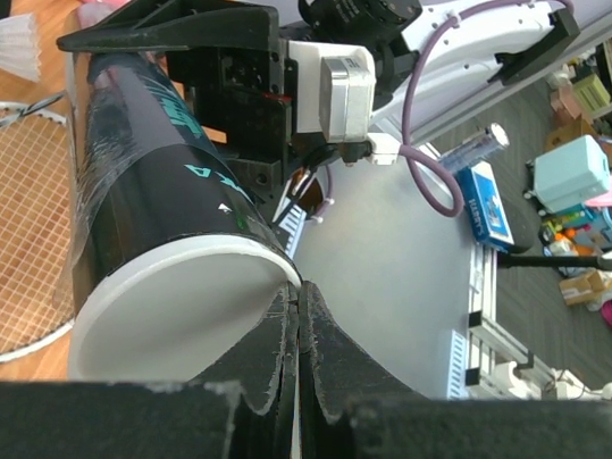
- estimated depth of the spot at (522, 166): 363.1 cm
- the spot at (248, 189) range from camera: 33.7 cm
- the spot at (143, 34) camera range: 27.3 cm
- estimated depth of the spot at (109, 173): 15.9 cm
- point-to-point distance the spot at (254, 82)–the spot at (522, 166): 370.6 cm
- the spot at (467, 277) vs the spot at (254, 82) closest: the spot at (254, 82)
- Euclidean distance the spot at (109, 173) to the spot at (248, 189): 18.0 cm
